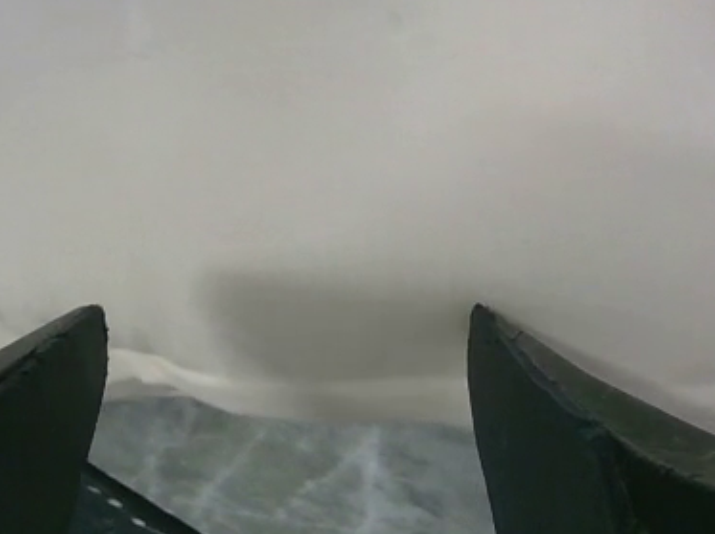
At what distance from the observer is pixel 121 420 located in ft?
0.958

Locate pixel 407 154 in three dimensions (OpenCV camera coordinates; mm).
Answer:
(10, -23, 152)

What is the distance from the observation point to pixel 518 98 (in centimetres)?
14.5

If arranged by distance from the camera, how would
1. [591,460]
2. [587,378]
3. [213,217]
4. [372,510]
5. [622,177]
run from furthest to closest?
[372,510], [213,217], [622,177], [587,378], [591,460]

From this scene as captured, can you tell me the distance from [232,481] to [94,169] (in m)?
0.140

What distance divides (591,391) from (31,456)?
0.080m

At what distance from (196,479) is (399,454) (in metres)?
0.082

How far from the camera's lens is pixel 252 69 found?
161 millimetres

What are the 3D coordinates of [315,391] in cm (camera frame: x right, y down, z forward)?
(-1.0, 2.8, 17.3)

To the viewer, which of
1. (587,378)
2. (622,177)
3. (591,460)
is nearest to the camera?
(591,460)

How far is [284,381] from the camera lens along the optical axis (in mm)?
174

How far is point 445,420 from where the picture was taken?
0.168 meters

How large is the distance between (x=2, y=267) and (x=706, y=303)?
165 mm

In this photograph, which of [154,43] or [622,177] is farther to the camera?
[154,43]

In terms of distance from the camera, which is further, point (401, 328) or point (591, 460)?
point (401, 328)

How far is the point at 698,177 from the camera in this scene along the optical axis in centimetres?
13.9

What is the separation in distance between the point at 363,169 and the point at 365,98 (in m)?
0.015

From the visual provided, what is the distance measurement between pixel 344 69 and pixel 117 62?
57mm

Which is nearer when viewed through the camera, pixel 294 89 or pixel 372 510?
pixel 294 89

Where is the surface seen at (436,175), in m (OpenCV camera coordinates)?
(0.015, -0.018, 0.151)

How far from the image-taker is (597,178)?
143mm

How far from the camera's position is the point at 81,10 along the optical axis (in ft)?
0.573

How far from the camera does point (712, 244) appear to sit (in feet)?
0.461
